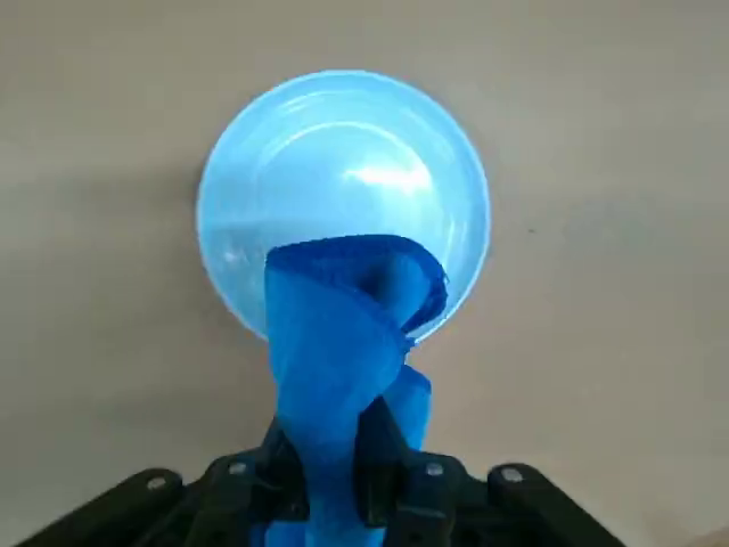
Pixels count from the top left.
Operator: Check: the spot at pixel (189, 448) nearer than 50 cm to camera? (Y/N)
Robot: Y
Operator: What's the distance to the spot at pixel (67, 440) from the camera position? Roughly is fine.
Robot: Depth: 34 cm.
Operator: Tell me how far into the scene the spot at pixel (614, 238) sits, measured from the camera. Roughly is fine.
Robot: It's 35 cm away.
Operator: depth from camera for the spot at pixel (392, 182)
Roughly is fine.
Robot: It's 31 cm away.
